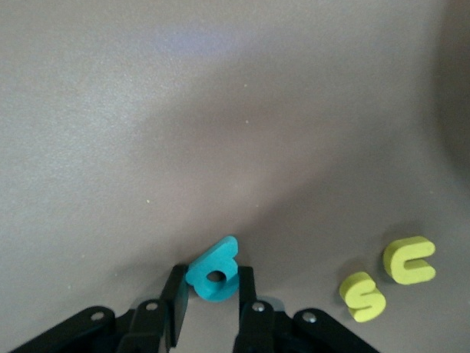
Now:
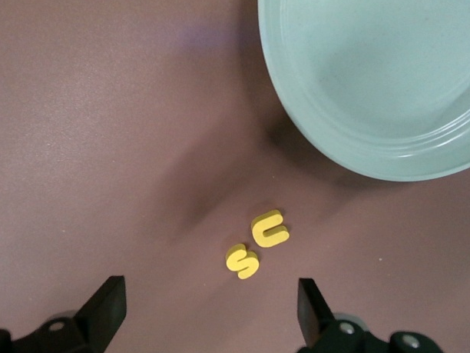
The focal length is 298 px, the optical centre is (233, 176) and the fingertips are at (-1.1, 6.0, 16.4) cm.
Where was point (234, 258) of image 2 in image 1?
[357, 290]
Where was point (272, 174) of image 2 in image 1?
[430, 189]
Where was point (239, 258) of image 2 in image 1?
[364, 292]
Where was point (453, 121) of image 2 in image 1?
out of view
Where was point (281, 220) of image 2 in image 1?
[433, 250]
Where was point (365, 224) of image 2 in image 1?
out of view
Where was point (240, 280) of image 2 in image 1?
[356, 322]
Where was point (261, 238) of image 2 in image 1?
[399, 271]
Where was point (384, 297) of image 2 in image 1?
out of view
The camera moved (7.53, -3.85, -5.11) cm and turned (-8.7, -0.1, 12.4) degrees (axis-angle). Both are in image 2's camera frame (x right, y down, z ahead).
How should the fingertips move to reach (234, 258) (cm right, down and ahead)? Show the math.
In image 1: (357, 290)
Lens distortion: small
Without the rotation = (357, 290) rotated by (8.7, 0.1, -12.4) degrees = (369, 213)
Shift in x = 369 − 234 = 135 px
Pixels from centre = 369 − 233 = 136 px
Depth = (focal length × move right − pixels from centre × move ahead) ÷ shift = (298 × 7.53 − 136 × (-5.11)) ÷ 135 = (2243.94 − (-694.96)) ÷ 135 = 2938.9 ÷ 135 = 21.8 cm
Right of the camera = (x − centre x) × depth ÷ focal length = (234 − 233) × 21.8 ÷ 298 = 0.1 cm
Down from the camera = (y − centre y) × depth ÷ focal length = (258 − 176) × 21.8 ÷ 298 = 6.0 cm
From the fingertips = (right, down, depth) − fingertips = (0.1, 6.0, 21.8) − (-1.1, 6.0, 16.4) = (1.2, 0.0, 5.4) cm
Between the fingers? no
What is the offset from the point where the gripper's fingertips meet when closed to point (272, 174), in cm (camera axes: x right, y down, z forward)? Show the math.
In image 1: (430, 189)
Lens distortion: small
Without the rotation = (430, 189) rotated by (8.7, 0.1, -12.4) degrees = (427, 100)
Shift in x = 427 − 272 = 155 px
Pixels from centre = 427 − 233 = 194 px
Depth = (focal length × move right − pixels from centre × move ahead) ÷ shift = (298 × 7.53 − 194 × (-5.11)) ÷ 155 = (2243.94 − (-991.34)) ÷ 155 = 3235.28 ÷ 155 = 20.9 cm
Right of the camera = (x − centre x) × depth ÷ focal length = (272 − 233) × 20.9 ÷ 298 = 2.7 cm
Down from the camera = (y − centre y) × depth ÷ focal length = (174 − 176) × 20.9 ÷ 298 = -0.1 cm
From the fingertips = (right, down, depth) − fingertips = (2.7, -0.1, 20.9) − (-1.1, 6.0, 16.4) = (3.8, -6.1, 4.5) cm
Between the fingers? no
